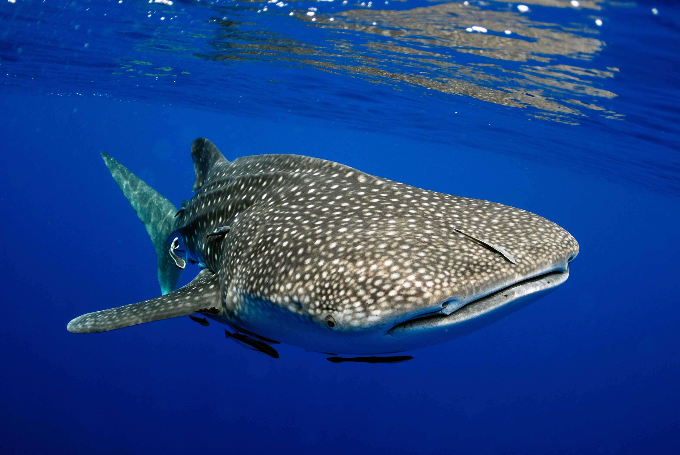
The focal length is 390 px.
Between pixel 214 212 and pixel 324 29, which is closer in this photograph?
pixel 214 212

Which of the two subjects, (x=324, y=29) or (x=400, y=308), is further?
(x=324, y=29)

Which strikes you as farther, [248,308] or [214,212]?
[214,212]

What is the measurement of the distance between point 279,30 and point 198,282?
8.64 m

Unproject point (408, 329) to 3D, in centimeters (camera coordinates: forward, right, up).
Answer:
(195, 34, -50)

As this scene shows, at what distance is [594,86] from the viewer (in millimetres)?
10664

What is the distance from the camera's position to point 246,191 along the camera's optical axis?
3785 mm

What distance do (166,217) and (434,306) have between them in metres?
4.62

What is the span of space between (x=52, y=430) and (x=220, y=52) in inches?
716

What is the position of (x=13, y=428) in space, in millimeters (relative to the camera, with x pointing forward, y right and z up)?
(17578, -14554, -8973)

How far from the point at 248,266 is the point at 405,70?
11436 millimetres

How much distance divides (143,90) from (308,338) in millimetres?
26453

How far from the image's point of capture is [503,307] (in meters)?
1.94

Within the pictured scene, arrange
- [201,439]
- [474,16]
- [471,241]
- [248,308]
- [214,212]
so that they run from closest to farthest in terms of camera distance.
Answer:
[471,241] → [248,308] → [214,212] → [474,16] → [201,439]

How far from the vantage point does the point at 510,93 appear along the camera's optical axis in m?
13.0

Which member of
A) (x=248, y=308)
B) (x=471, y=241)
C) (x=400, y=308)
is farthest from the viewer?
(x=248, y=308)

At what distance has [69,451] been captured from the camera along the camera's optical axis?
16797mm

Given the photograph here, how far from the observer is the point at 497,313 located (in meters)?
2.01

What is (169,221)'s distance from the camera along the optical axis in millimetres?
5309

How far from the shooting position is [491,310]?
191 cm

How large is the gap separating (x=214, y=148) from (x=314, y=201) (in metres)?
2.80

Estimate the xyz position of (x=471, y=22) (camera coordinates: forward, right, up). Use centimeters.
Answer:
(768, 255, 399)

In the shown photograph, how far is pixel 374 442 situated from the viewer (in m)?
18.2
